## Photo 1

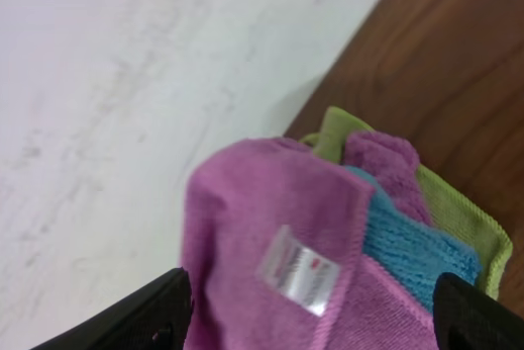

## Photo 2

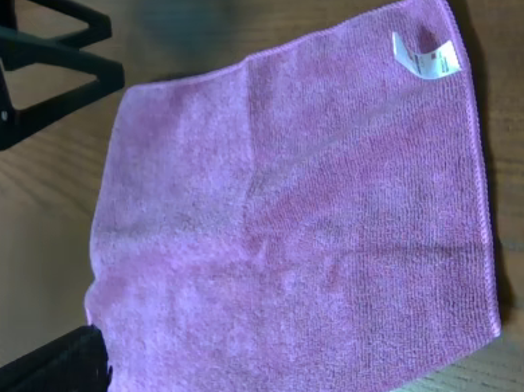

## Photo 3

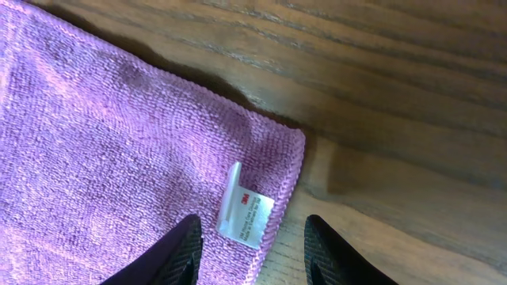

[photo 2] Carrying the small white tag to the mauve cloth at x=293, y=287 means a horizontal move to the left in the frame.
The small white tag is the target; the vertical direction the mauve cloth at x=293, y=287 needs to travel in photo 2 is up.
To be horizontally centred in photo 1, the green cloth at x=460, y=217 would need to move left.
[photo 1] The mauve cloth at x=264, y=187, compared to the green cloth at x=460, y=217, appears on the left side in the image.
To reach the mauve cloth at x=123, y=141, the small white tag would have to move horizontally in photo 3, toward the left.
